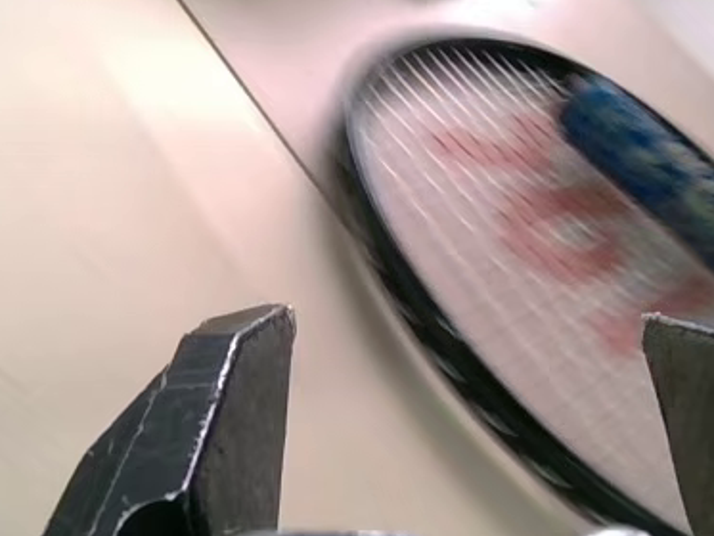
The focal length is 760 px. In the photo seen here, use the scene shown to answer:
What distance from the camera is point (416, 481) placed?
0.750ft

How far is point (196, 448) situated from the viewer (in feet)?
0.217

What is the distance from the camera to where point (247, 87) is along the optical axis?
12.33 inches

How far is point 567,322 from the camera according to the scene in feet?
0.985

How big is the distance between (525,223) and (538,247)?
1.3 centimetres

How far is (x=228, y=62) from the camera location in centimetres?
31.8

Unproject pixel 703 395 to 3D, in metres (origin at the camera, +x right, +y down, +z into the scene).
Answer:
(0.041, 0.015, 0.086)

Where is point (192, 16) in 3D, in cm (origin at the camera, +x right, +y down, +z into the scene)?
(-6.8, -10.5, 32.8)

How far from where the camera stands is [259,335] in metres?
0.088

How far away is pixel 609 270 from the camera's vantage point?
0.333 meters

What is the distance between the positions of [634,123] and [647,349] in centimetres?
27.6

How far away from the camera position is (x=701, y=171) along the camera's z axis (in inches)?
13.49

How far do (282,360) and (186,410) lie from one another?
0.032 meters

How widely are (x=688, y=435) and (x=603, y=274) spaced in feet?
0.814

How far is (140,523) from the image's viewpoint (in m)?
0.061

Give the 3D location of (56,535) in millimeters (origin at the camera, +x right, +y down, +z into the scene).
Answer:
(-24, 22, 62)
